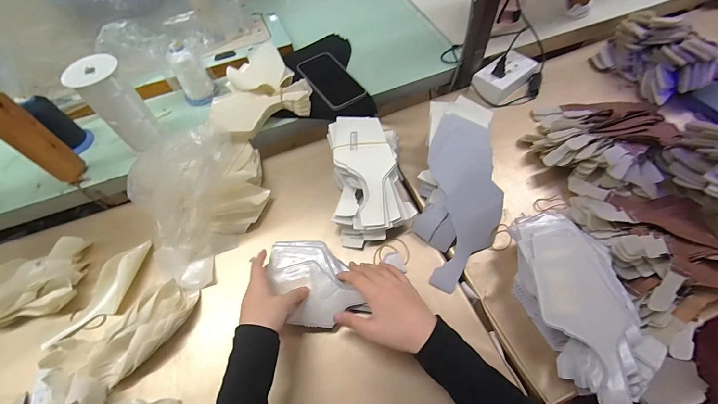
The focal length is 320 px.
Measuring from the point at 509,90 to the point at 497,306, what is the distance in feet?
1.388

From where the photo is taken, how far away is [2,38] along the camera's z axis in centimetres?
52.3

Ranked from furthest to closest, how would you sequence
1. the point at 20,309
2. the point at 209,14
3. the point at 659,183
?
the point at 209,14, the point at 659,183, the point at 20,309

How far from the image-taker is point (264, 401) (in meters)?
0.348

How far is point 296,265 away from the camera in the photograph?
476 millimetres

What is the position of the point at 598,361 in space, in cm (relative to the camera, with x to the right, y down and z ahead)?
(27.9, 18.5, 37.7)

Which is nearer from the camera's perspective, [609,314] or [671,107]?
[609,314]

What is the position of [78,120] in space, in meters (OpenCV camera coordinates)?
(-0.535, -0.155, 0.618)

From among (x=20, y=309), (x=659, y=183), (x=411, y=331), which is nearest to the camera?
(x=411, y=331)

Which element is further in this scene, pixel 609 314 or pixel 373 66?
pixel 373 66

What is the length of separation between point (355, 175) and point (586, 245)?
322 mm

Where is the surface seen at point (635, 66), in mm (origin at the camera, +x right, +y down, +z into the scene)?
(560, -276, 658)

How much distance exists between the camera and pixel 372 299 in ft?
1.340

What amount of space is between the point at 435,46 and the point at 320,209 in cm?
44.9

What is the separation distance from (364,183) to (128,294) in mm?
387

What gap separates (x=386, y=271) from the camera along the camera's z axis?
45.5 cm

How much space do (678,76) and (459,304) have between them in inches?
24.14

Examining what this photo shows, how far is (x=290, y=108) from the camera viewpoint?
59.9 centimetres

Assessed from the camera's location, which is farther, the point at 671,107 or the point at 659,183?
the point at 671,107

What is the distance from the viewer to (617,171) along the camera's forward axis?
0.508 meters

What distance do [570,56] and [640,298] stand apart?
1.773 ft

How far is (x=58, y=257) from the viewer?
1.603ft

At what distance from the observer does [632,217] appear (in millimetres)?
445
